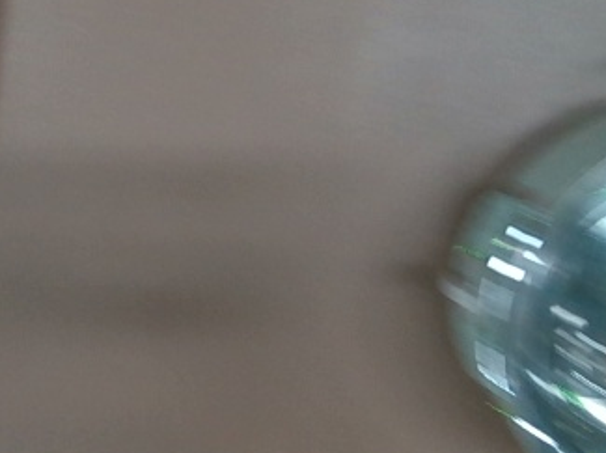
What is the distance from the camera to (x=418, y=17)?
0.481m

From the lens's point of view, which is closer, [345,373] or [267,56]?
[267,56]

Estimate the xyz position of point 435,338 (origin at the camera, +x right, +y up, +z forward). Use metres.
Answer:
(0.092, -0.079, 0.519)

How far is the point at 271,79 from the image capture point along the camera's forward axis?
1.621 feet

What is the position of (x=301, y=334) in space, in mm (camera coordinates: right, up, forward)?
(-2, -79, 525)

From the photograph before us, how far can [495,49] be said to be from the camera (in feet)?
1.579

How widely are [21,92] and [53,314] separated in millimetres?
168

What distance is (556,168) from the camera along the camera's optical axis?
46.4 cm

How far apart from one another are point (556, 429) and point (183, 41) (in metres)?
0.335

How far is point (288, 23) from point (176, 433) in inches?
12.36

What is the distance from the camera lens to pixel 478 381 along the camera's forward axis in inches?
20.43

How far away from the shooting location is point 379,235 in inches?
20.02

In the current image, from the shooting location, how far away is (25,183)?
51.9 cm

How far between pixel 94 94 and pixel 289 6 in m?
0.150

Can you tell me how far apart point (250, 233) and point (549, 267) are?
20.8cm

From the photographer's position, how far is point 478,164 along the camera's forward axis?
1.623 feet

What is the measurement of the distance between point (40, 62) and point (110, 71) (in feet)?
0.174

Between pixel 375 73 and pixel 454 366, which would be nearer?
pixel 375 73

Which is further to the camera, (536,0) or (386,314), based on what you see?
(386,314)

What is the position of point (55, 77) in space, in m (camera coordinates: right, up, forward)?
(-0.177, 0.107, 0.503)

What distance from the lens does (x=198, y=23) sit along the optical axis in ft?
1.608
